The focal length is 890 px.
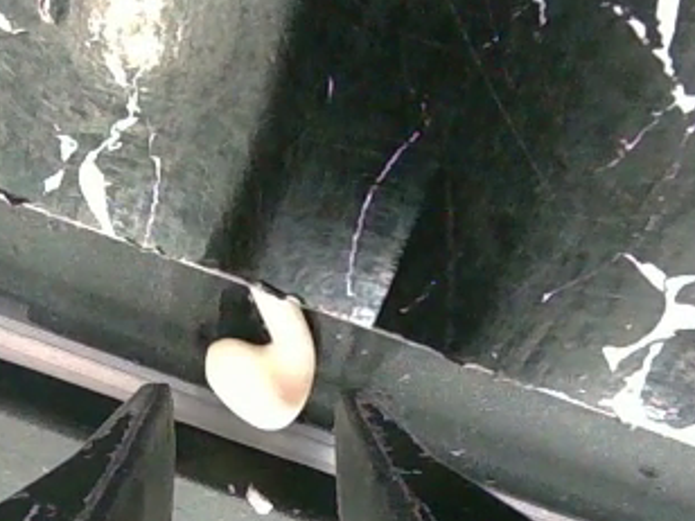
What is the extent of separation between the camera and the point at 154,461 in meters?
0.120

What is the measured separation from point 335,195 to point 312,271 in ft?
0.042

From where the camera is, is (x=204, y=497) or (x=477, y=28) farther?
(x=204, y=497)

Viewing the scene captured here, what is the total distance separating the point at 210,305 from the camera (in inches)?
5.91

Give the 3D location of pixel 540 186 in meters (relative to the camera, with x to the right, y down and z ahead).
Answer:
(0.023, -0.009, 0.110)

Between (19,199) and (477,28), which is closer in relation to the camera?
(477,28)

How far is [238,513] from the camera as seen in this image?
0.502 ft

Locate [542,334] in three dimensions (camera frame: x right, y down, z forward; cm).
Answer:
(2.6, 1.0, 12.3)

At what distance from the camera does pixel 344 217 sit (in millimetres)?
117

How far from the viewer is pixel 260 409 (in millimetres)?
148

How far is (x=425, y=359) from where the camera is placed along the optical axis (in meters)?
0.150

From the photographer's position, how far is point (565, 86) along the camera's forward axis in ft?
0.338

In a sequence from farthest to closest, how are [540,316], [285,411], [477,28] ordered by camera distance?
1. [285,411]
2. [540,316]
3. [477,28]

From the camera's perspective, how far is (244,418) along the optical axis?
0.500ft

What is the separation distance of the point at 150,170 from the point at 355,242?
1.14 inches

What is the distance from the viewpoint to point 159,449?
12.6cm

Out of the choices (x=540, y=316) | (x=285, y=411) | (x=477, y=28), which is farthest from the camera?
(x=285, y=411)

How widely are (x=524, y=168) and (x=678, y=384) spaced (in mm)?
40

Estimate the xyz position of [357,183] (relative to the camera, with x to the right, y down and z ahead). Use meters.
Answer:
(0.001, -0.010, 0.114)

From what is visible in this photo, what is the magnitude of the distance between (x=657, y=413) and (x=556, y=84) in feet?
0.171

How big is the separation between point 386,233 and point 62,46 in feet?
0.156

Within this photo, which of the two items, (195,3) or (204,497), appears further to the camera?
(204,497)
